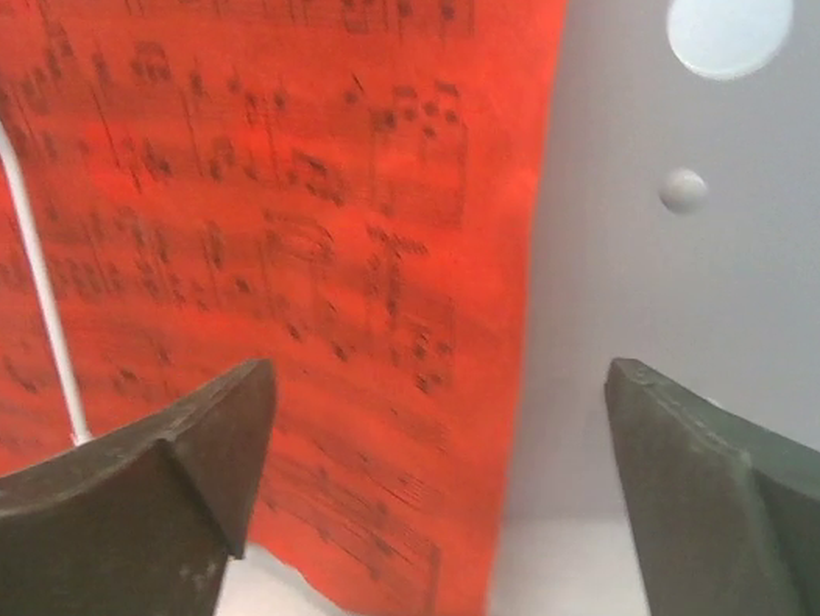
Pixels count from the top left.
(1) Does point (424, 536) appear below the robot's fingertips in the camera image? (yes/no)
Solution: Yes.
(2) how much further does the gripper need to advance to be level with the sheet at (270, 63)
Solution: Around 0.033 m forward.
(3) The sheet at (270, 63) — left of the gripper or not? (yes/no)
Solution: Yes.
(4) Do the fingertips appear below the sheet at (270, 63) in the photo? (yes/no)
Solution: Yes.
